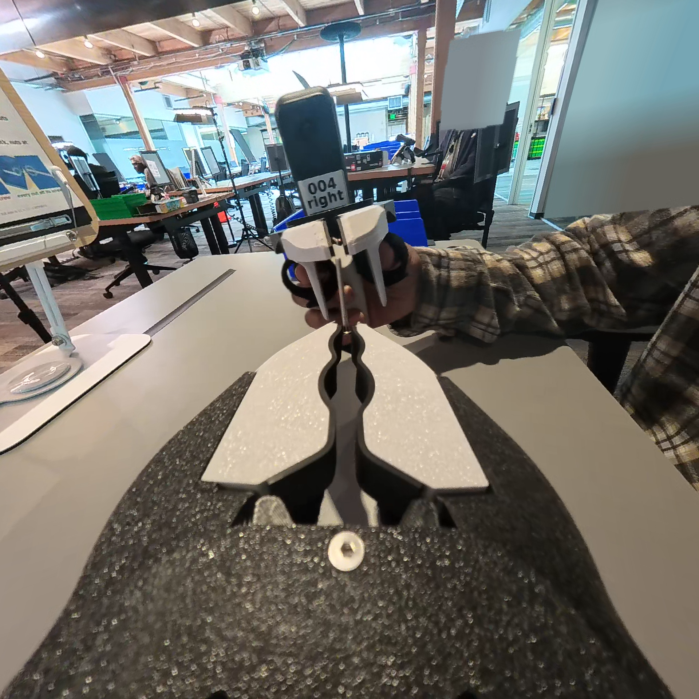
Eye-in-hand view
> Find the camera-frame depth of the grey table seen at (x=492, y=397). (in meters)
0.286
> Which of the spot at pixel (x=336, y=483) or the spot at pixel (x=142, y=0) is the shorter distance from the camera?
spot at pixel (x=336, y=483)
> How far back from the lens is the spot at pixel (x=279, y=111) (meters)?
0.211
